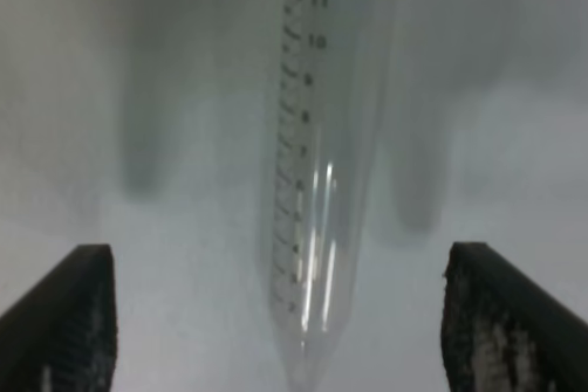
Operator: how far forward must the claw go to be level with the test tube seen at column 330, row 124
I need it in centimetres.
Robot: 2
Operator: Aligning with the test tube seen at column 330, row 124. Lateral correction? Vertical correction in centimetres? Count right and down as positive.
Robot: [+1, -2]
